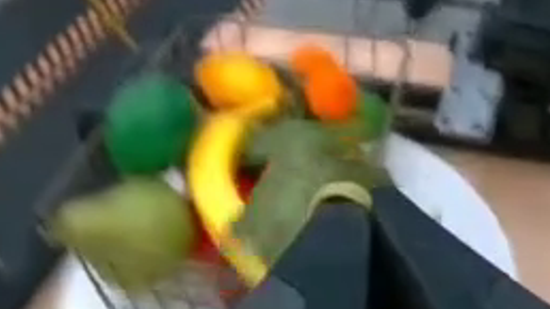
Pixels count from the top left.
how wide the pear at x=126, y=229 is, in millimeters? I'd say 78 millimeters.
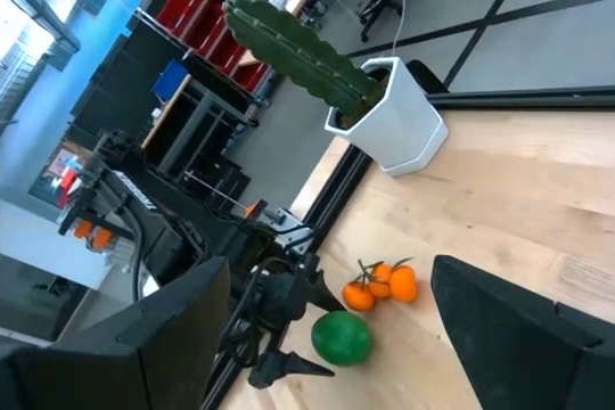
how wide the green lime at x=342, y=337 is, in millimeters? I'd say 74 millimeters.
